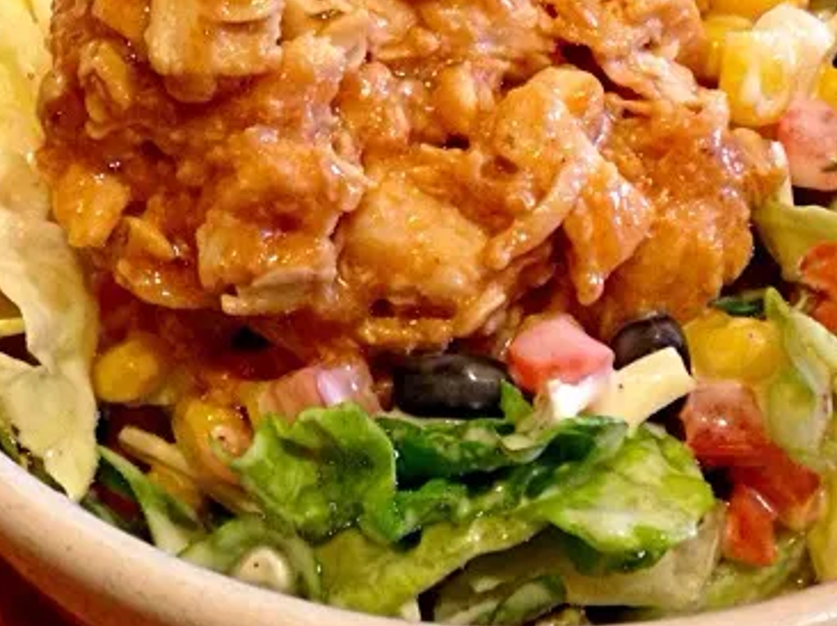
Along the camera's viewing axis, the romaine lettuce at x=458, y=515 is 28.3 cm out.
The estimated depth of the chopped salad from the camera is 29.0 cm.
